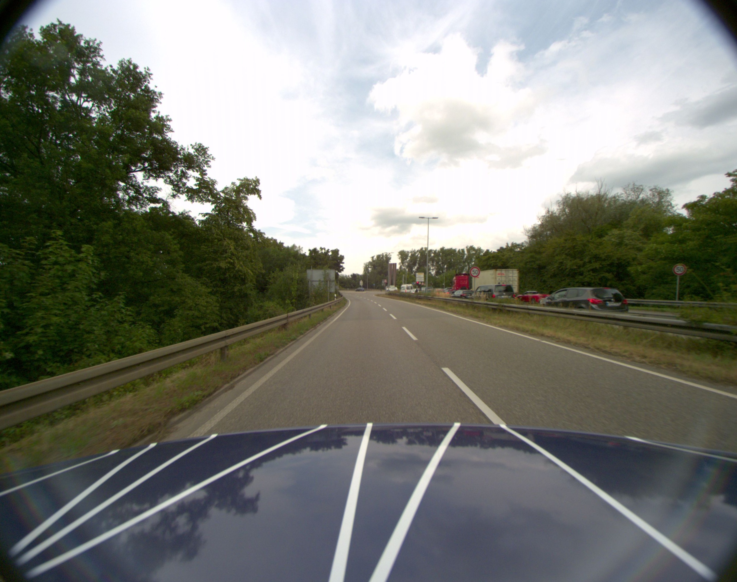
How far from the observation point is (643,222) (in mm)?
33015

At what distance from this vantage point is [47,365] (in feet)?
21.0

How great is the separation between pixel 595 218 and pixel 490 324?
46279 mm

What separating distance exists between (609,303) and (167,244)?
22477mm

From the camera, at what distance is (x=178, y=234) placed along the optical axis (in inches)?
753

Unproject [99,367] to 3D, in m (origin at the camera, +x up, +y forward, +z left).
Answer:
(-1.92, 6.77, 7.07)

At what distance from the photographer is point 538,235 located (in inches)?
2018

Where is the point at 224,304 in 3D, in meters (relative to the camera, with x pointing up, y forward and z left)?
(-0.81, 19.09, 10.71)

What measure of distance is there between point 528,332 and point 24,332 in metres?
14.3

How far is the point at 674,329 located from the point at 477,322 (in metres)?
6.87

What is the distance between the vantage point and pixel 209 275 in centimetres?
1919

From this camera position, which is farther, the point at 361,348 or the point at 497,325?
the point at 497,325

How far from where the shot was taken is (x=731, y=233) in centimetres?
1857

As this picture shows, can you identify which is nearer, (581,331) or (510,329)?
(581,331)

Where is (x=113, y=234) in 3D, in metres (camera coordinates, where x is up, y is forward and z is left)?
(3.02, 13.28, 13.15)

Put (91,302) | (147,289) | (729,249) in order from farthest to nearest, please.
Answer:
(147,289) > (729,249) > (91,302)

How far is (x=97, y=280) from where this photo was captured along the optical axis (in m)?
8.26

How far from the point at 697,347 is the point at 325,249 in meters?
43.2

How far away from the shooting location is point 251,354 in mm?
6249

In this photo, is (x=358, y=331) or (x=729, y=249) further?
(x=729, y=249)

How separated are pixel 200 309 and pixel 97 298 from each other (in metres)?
11.7

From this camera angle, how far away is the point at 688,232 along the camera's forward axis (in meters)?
19.5

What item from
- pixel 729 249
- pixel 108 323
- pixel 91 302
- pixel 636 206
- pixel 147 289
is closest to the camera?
pixel 91 302
